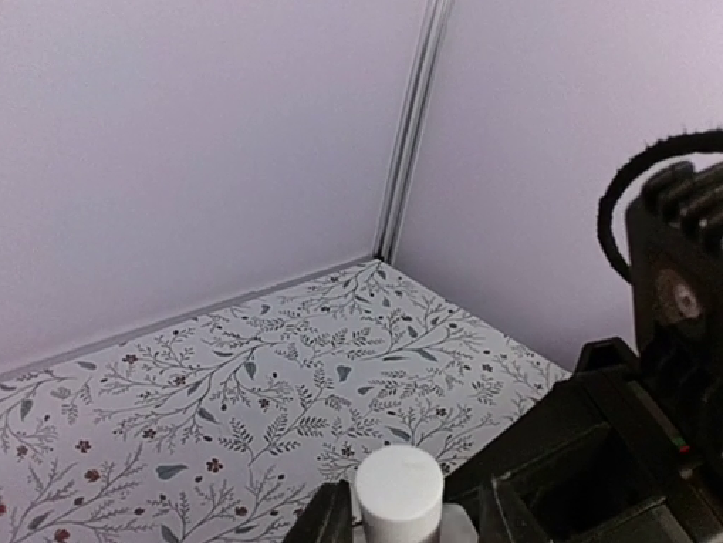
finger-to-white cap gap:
2.0 cm
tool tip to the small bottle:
1.5 cm
